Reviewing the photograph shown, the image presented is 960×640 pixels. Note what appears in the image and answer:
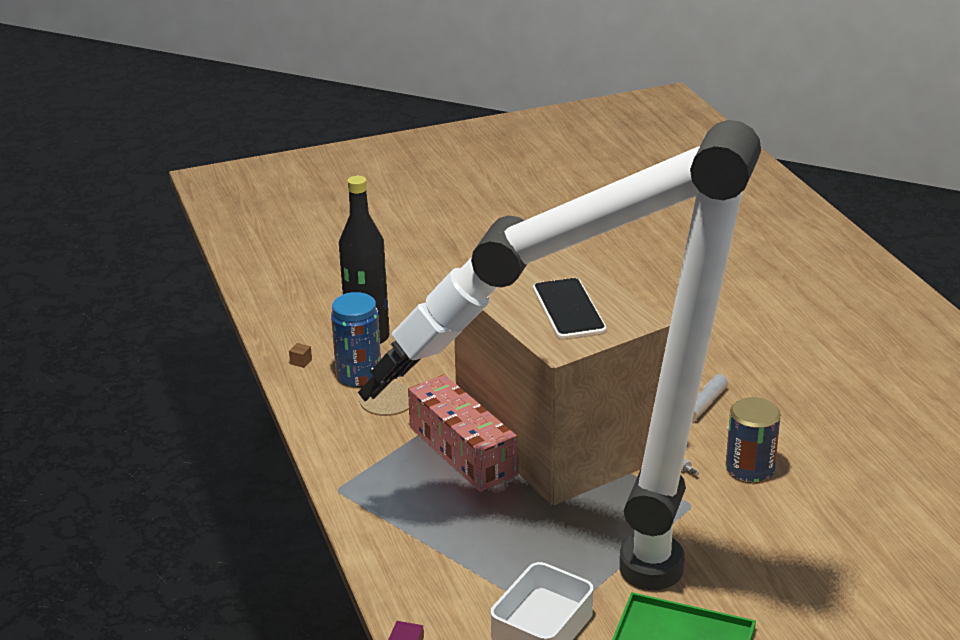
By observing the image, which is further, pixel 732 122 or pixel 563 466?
pixel 563 466

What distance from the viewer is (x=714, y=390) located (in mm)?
2436

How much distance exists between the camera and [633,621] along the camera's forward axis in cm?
202.4

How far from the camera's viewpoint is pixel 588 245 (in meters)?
2.89

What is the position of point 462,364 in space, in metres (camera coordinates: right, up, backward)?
(-0.027, -0.069, -2.358)

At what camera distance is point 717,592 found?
6.801 feet

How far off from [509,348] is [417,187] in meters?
0.97

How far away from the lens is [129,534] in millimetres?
3295

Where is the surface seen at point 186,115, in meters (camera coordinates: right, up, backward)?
(-0.990, 0.690, -5.128)

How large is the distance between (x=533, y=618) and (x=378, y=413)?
528 millimetres

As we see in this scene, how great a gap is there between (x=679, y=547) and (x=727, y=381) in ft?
1.45

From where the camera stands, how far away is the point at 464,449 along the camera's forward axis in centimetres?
226.4

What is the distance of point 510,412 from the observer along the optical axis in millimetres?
2262

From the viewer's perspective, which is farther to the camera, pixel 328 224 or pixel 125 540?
pixel 125 540

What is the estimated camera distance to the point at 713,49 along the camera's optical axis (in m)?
4.67

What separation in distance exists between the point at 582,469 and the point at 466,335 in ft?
0.89

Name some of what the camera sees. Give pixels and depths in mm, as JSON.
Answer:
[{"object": "box", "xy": [463, 432], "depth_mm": 2264}, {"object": "bottle", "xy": [364, 254], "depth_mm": 2510}]
